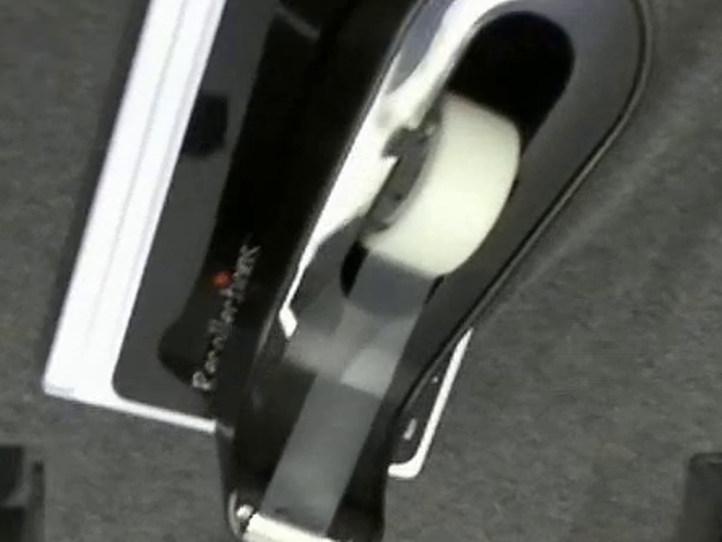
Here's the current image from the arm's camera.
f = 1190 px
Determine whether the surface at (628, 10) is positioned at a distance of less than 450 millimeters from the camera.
Yes
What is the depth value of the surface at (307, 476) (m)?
0.305
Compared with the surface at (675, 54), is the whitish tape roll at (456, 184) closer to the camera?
Yes
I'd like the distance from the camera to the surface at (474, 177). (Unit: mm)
301
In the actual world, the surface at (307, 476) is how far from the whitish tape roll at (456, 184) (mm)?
82
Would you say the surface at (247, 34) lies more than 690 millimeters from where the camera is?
No
